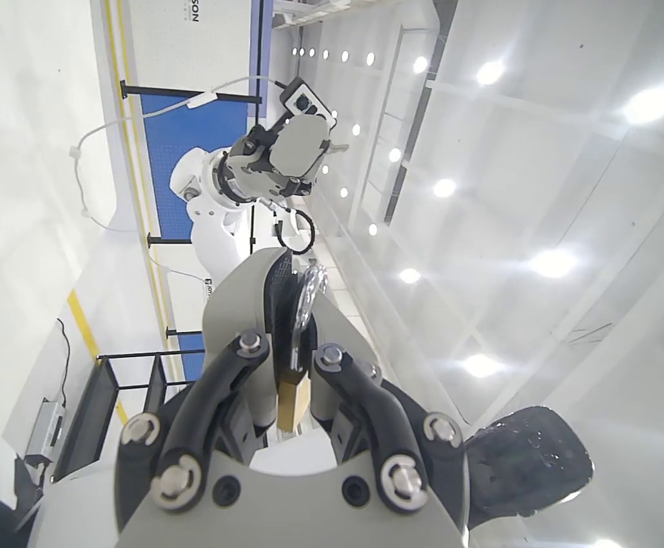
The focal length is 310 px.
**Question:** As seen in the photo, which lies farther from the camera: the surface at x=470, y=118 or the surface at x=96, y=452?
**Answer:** The surface at x=470, y=118.

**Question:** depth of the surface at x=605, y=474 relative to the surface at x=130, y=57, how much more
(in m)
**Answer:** 0.48 meters.

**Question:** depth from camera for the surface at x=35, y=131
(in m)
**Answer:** 0.31 meters.

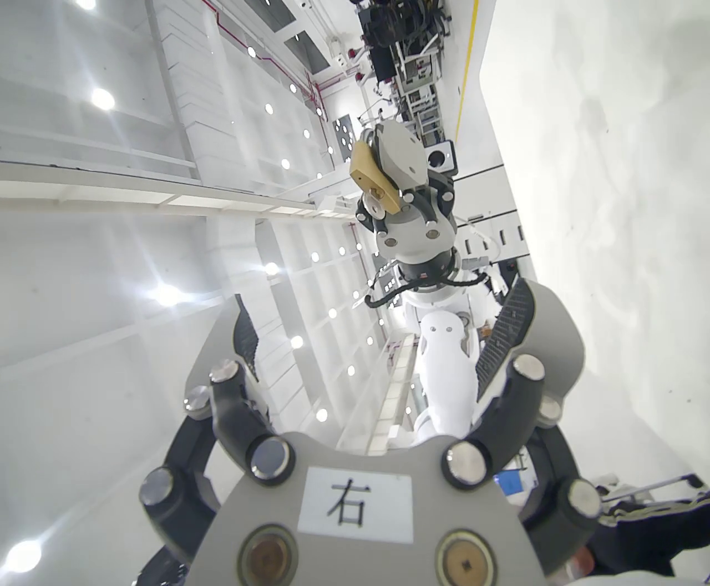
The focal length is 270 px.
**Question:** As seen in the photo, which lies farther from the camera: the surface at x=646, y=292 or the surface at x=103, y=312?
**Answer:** The surface at x=103, y=312.

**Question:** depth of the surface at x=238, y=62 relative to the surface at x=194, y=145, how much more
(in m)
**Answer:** 0.92 meters.

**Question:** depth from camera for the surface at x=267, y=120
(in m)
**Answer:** 5.09 meters.

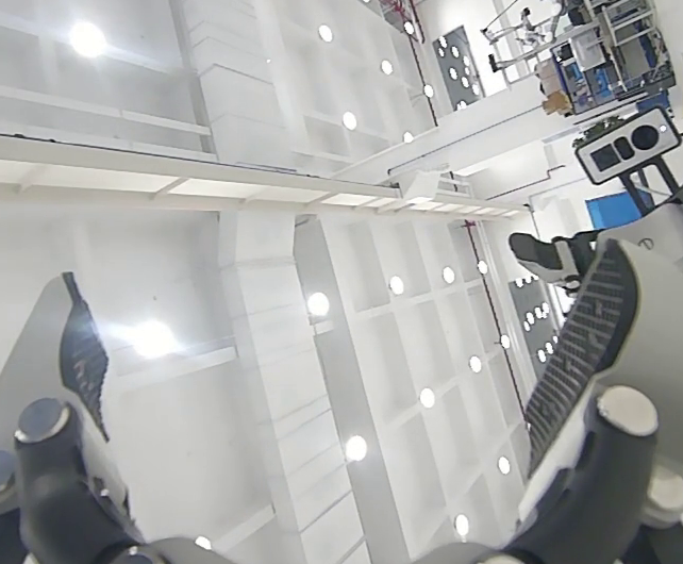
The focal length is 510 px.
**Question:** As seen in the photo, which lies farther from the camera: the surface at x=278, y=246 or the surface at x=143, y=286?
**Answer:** The surface at x=278, y=246.

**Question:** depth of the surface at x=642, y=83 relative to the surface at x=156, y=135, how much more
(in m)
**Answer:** 0.95 meters.

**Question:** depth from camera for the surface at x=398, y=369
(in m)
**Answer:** 5.62 meters.

